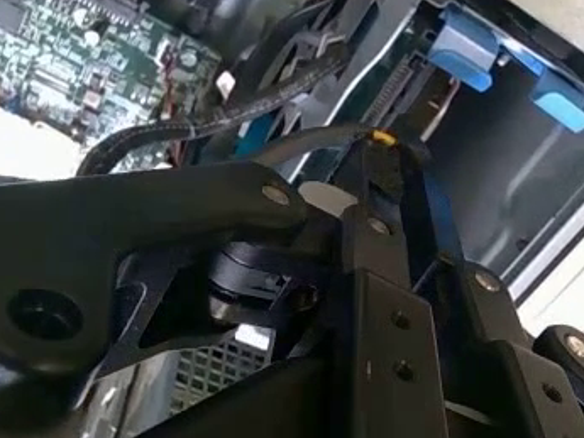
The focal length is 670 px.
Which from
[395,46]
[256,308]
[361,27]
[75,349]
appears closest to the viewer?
[75,349]

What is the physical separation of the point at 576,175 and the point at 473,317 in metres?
0.100

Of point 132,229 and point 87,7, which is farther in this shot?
point 87,7

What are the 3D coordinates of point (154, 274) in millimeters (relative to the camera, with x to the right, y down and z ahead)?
(-18, 8, 94)

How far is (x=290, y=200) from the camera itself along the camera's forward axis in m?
0.112

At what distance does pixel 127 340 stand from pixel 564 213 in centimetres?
13.6

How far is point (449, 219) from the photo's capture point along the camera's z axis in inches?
5.47

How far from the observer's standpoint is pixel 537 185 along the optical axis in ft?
0.684

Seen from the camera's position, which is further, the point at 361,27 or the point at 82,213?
the point at 361,27

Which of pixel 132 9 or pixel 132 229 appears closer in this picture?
pixel 132 229

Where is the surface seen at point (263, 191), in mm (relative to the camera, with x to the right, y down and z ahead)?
(-4, -4, 111)

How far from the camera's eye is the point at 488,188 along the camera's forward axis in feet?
0.759

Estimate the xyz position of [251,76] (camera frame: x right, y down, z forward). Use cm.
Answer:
(-1.3, -4.8, 22.7)

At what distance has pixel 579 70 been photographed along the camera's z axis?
169 millimetres

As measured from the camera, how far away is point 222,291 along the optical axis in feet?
0.351

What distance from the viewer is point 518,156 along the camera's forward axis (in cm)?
22.4

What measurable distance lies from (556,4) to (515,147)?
0.089 meters

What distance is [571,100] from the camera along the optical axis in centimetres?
16.4

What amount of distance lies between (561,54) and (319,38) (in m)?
0.080

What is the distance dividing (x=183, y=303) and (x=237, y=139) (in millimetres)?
129

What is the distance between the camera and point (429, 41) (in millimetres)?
166

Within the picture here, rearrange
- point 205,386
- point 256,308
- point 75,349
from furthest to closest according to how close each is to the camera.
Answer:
1. point 205,386
2. point 256,308
3. point 75,349

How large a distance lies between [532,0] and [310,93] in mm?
80
